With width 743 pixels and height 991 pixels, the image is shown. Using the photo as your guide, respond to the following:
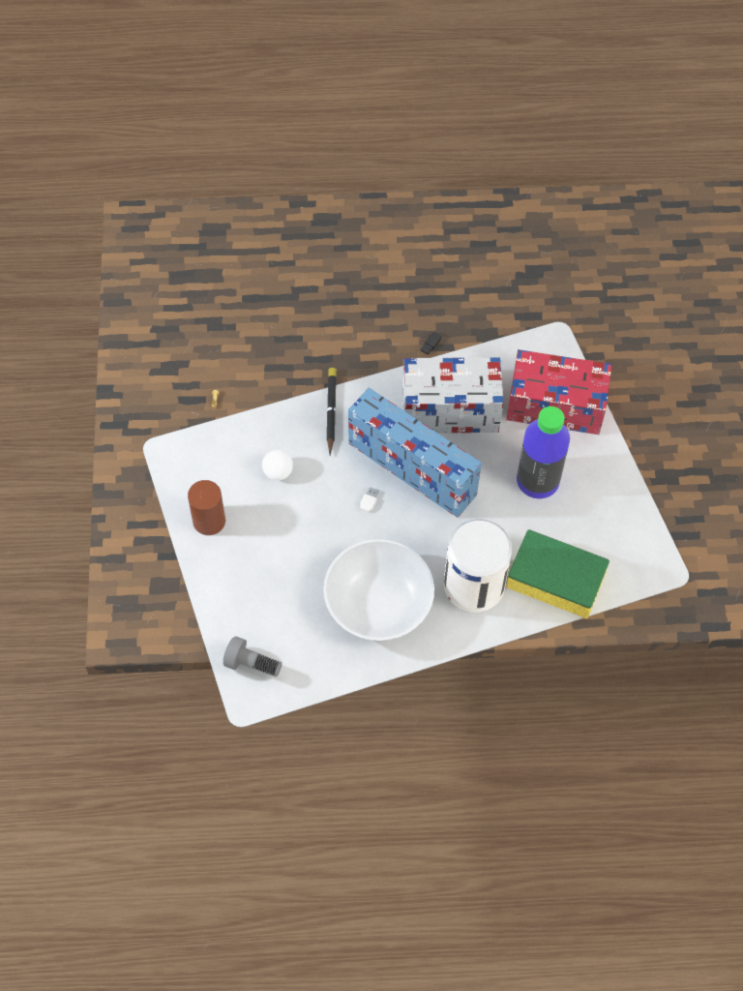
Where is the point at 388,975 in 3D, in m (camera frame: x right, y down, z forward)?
(0.025, 0.707, 2.314)

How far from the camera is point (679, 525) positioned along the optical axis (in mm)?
1953

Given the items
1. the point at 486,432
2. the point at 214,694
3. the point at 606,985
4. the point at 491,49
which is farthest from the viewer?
the point at 491,49

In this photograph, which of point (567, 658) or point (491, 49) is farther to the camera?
point (491, 49)

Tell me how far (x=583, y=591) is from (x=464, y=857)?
69.6 centimetres

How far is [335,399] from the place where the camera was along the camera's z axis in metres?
2.02

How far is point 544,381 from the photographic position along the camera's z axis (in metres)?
1.98

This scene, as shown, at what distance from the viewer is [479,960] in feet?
7.63

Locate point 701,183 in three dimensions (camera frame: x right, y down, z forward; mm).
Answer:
(465, -439, 2208)

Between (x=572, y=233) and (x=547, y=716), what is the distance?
79.1cm

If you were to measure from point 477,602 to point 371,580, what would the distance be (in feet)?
0.44

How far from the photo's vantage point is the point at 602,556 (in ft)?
6.20

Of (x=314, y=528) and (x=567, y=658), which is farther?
(x=567, y=658)

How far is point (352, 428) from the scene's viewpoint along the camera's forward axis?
1.96m

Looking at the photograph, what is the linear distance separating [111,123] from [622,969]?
183.9cm

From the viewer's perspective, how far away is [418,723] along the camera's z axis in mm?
2498

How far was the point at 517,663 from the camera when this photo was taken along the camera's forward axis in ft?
8.36
